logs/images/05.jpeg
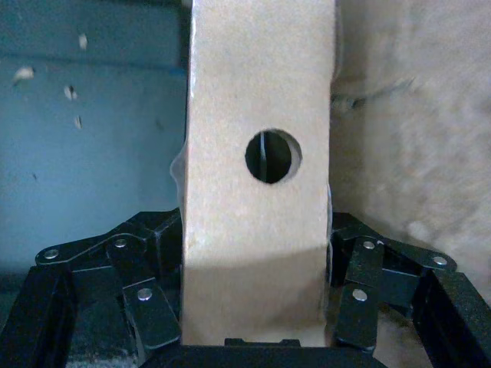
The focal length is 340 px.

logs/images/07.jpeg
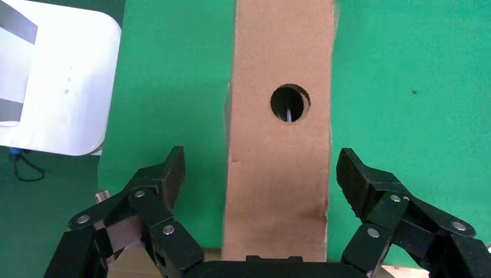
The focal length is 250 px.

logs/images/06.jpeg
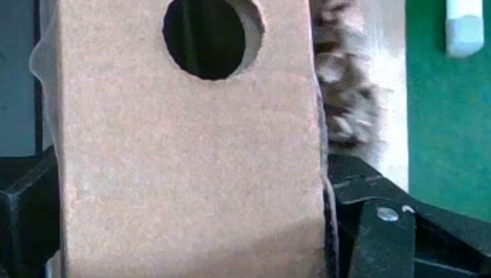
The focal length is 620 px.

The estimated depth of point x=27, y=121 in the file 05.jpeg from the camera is 22.5 centimetres.
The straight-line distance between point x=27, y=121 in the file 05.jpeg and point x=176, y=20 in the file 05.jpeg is 12.5 centimetres.
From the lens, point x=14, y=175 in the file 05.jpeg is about 22.9 centimetres away.
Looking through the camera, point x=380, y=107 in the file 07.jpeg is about 38.0 centimetres away.
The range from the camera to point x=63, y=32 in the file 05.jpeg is 21.1 centimetres.
